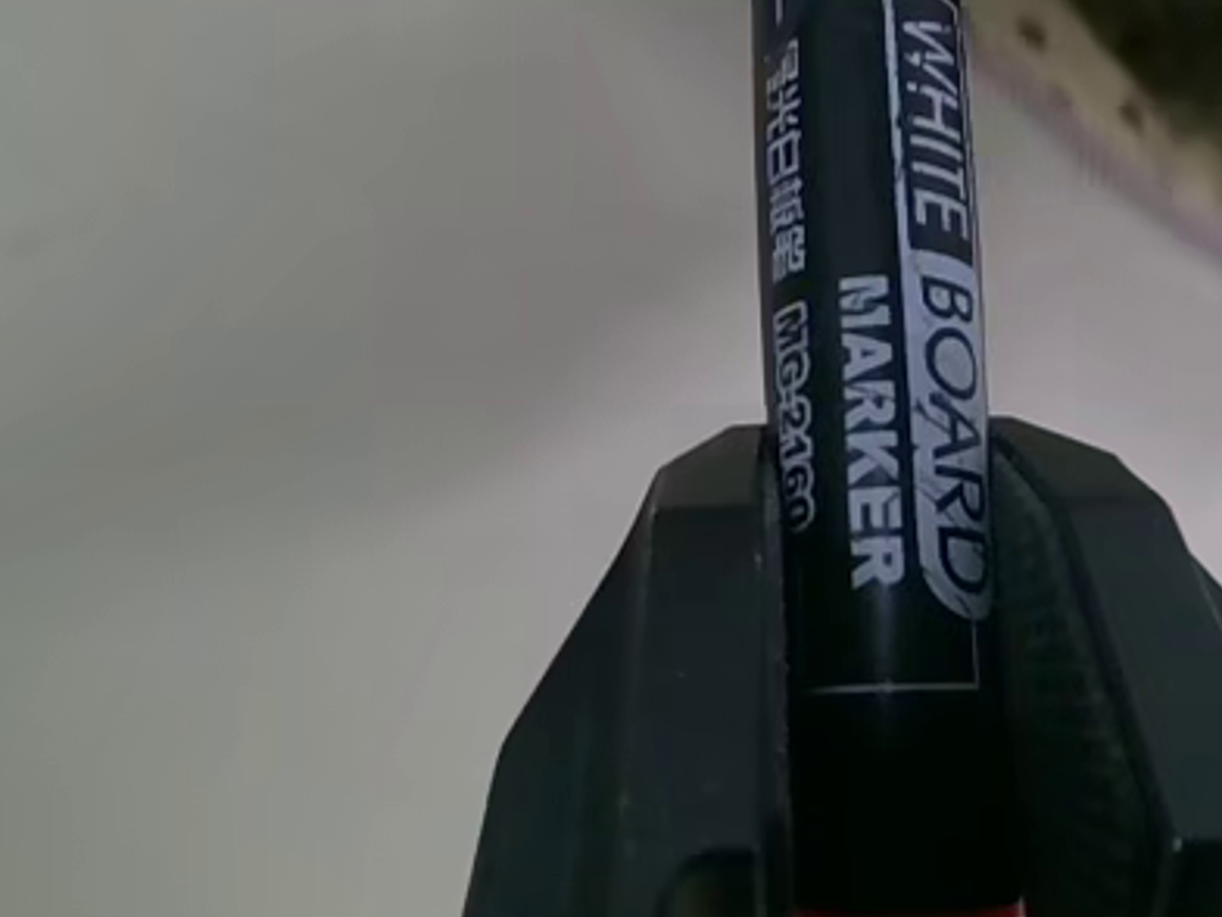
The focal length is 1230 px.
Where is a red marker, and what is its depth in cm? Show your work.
Location: (849, 235)
Endpoints: (761, 310), (979, 299)
Size in pixels = sqrt((979 - 761)**2 + (310 - 299)**2) = 218 px
Physical size ~ 1.6 cm
Distance = focal length * physical size / size in pixels = 1230 * 1.6 / 218 = 9.0 cm
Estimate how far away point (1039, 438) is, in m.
0.09
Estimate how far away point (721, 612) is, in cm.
6.7
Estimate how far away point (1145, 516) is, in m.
0.07
